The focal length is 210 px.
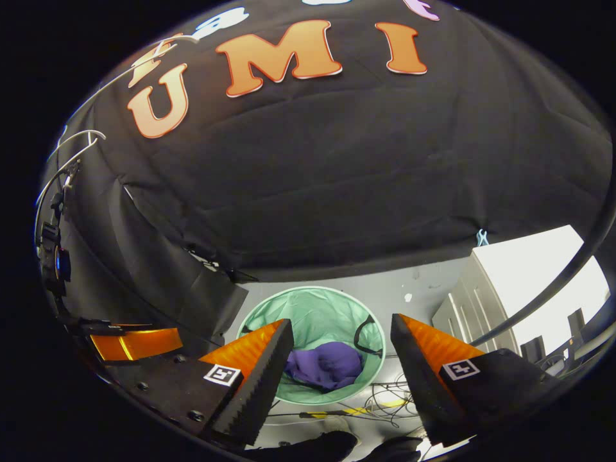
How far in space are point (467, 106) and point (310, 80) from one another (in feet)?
1.918

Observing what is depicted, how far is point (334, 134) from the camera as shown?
613 millimetres

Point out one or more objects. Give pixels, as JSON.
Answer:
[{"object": "wire hanger", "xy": [81, 153]}, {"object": "cabinet", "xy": [520, 282]}, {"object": "black rail", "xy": [572, 269]}, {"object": "green hamper", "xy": [318, 311]}]

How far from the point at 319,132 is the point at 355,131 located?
119 mm

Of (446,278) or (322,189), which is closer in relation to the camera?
(322,189)

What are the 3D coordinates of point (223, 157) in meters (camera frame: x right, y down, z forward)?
(-0.312, -0.298, 0.660)

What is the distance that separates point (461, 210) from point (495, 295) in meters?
0.655

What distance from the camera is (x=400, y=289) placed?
1095 mm

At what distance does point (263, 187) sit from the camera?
2.492 ft

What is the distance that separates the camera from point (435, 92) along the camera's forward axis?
45.4cm

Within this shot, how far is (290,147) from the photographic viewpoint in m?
0.647

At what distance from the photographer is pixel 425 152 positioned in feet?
2.062

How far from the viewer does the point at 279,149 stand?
653 mm

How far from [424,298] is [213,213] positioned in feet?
3.961

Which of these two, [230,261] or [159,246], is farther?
[230,261]

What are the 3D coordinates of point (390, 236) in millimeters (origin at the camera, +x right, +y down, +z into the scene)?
(403, 29, 951)

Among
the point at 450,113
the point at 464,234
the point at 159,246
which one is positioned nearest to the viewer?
the point at 450,113

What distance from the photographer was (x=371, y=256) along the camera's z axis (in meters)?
1.066
